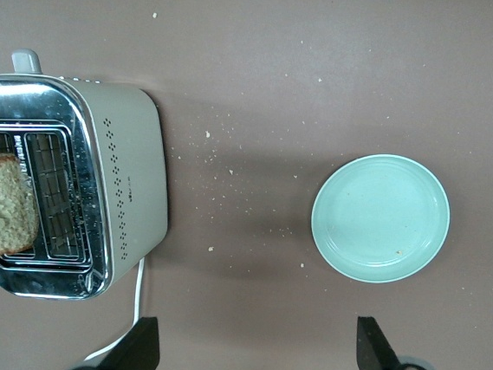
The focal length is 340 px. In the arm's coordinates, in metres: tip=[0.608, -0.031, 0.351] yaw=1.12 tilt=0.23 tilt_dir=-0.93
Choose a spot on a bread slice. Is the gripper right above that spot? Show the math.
Bread slice: pixel (18, 204)
Going straight down, the gripper lands at: (297, 170)
Gap right in the image ≈ -0.292 m
Gap up in the image ≈ 0.001 m
Image right, in the arm's axes = (cos(yaw), sin(yaw)) = (cos(1.12), sin(1.12)) = (0.436, 0.900)
Image up, in the arm's axes = (-sin(yaw), cos(yaw)) = (-0.900, 0.436)
Move = gap right * image right + gap up * image up = -0.292 * (0.436, 0.900) + 0.001 * (-0.900, 0.436) = (-0.128, -0.262) m
Target = tip + move = (0.608, -0.031) + (-0.128, -0.262) = (0.480, -0.293) m
Length of the move = sqrt((-0.128)^2 + (-0.262)^2) = 0.292 m
Lined up (within 0.02 m)? 0.292 >= 0.02, so no
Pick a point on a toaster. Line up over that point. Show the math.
Toaster: pixel (83, 137)
Going straight down, the gripper lands at: (297, 170)
Gap right in the image ≈ -0.203 m
Gap up in the image ≈ 0.072 m
Image right, in the arm's axes = (cos(yaw), sin(yaw)) = (cos(1.12), sin(1.12)) = (0.436, 0.900)
Image up, in the arm's axes = (-sin(yaw), cos(yaw)) = (-0.900, 0.436)
Move = gap right * image right + gap up * image up = -0.203 * (0.436, 0.900) + 0.072 * (-0.900, 0.436) = (-0.153, -0.151) m
Target = tip + move = (0.608, -0.031) + (-0.153, -0.151) = (0.455, -0.182) m
Length of the move = sqrt((-0.153)^2 + (-0.151)^2) = 0.215 m
Lined up before the move (within 0.02 m)? 0.215 >= 0.02, so no
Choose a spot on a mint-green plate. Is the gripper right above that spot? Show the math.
Mint-green plate: pixel (382, 215)
Going straight down, the gripper lands at: (297, 170)
Gap right in the image ≈ 0.129 m
Gap up in the image ≈ -0.067 m
Image right, in the arm's axes = (cos(yaw), sin(yaw)) = (cos(1.12), sin(1.12)) = (0.436, 0.900)
Image up, in the arm's axes = (-sin(yaw), cos(yaw)) = (-0.900, 0.436)
Move = gap right * image right + gap up * image up = 0.129 * (0.436, 0.900) + (-0.067) * (-0.900, 0.436) = (0.117, 0.087) m
Target = tip + move = (0.608, -0.031) + (0.117, 0.087) = (0.725, 0.056) m
Length of the move = sqrt(0.117^2 + 0.087^2) = 0.146 m
Lined up (within 0.02 m)? 0.146 >= 0.02, so no
